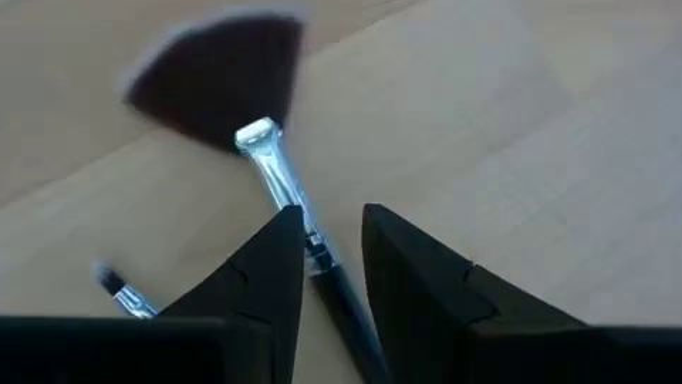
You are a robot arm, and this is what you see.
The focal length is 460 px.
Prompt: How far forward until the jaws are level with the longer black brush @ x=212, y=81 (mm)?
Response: approximately 21 millimetres

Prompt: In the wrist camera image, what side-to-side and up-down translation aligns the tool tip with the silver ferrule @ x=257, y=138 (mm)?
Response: 15 millimetres to the left, then 16 millimetres up

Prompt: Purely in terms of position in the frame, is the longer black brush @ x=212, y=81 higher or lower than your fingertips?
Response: higher

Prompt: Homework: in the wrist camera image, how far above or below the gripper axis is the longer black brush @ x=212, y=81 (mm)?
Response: 30 millimetres up

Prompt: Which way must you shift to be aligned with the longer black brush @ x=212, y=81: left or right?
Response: left

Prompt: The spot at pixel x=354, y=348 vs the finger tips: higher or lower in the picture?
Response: lower

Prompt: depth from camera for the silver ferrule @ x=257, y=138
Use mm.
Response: approximately 118 millimetres

